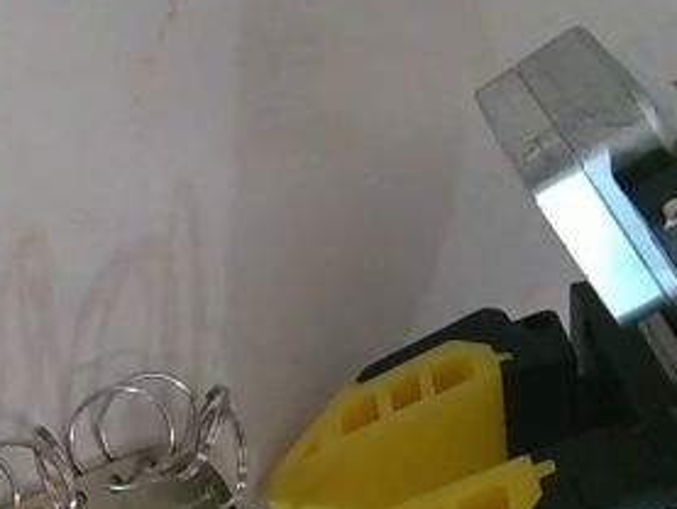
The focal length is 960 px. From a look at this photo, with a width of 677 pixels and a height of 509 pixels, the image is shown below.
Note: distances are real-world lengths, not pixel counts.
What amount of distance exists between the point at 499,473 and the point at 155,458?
0.073 m

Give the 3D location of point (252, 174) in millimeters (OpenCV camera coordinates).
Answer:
(-23, -21, 255)

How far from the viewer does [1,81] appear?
0.202 m

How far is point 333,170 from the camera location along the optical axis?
28.0 cm

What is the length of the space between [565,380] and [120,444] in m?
0.098

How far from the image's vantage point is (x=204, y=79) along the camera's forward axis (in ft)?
0.819

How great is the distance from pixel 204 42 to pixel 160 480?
11.5 centimetres

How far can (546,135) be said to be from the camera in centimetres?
16.4

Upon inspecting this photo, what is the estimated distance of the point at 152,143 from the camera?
0.231 m

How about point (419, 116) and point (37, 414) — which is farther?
point (419, 116)

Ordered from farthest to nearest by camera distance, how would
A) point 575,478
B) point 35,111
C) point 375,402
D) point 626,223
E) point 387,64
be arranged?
1. point 387,64
2. point 375,402
3. point 35,111
4. point 575,478
5. point 626,223

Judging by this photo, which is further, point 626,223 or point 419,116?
point 419,116

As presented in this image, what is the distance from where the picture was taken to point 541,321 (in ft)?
0.766

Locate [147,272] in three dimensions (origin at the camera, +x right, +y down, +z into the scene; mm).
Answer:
(-44, 4, 220)

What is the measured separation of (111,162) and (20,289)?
41mm

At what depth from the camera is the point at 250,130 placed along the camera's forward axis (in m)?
0.259

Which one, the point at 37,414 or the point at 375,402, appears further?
the point at 375,402

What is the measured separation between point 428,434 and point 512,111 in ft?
0.266

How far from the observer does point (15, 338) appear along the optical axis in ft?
0.620

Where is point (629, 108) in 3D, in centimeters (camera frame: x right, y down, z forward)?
(4.4, -2.2, 16.0)

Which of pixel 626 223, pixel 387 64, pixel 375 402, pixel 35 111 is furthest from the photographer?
pixel 387 64

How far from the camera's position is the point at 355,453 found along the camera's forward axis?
22.1 centimetres
